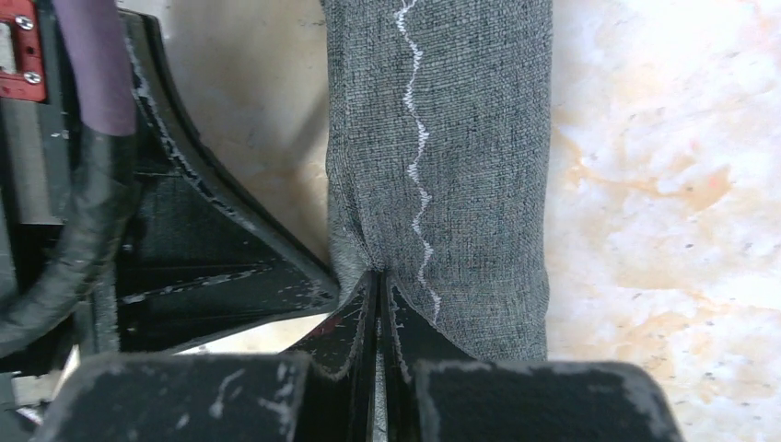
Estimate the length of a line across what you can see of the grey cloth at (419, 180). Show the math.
Physical size: about 7.8 cm
Edge pixels: (330, 180), (545, 180)
Size in pixels = 545 - 330 = 215 px
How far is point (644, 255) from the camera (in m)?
0.166
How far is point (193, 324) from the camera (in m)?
0.133
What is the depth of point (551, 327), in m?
0.177
